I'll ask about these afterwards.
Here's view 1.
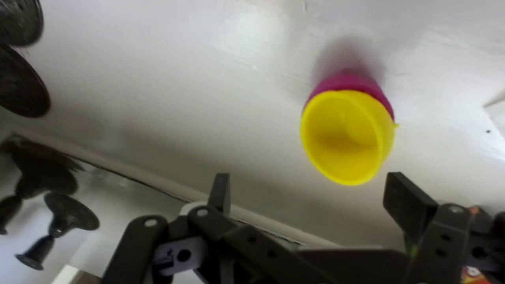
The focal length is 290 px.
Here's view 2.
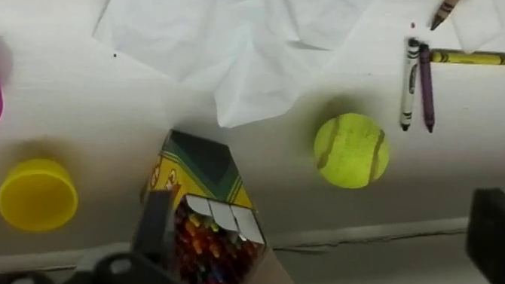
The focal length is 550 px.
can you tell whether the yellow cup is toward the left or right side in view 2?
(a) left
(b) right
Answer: a
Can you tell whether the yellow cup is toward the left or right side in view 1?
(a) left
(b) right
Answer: b
